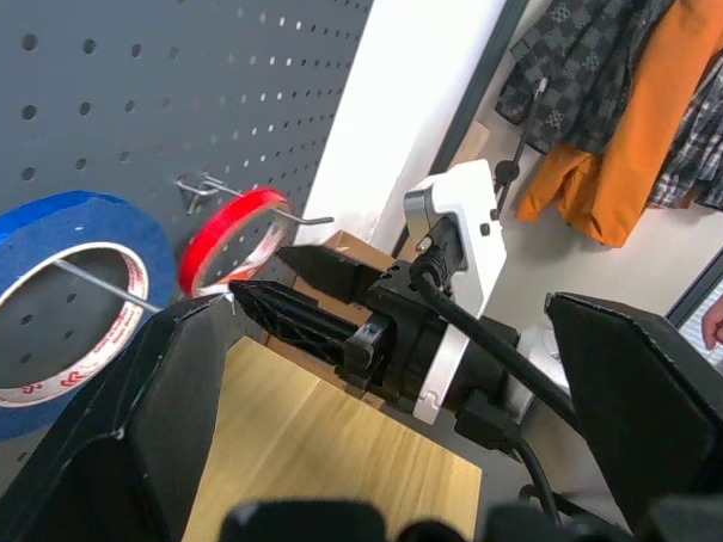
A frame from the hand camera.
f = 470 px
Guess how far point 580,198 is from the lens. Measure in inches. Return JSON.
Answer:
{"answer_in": 45.6}
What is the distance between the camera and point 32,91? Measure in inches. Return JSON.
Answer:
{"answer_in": 6.9}
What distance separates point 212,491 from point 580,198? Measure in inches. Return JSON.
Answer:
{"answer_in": 42.9}
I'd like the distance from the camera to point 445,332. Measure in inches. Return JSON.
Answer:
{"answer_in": 7.8}
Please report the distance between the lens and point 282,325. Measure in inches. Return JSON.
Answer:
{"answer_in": 8.7}
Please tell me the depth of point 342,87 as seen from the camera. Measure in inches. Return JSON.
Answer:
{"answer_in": 17.8}
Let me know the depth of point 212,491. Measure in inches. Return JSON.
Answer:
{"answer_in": 13.7}
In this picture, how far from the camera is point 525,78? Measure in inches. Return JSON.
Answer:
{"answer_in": 43.1}
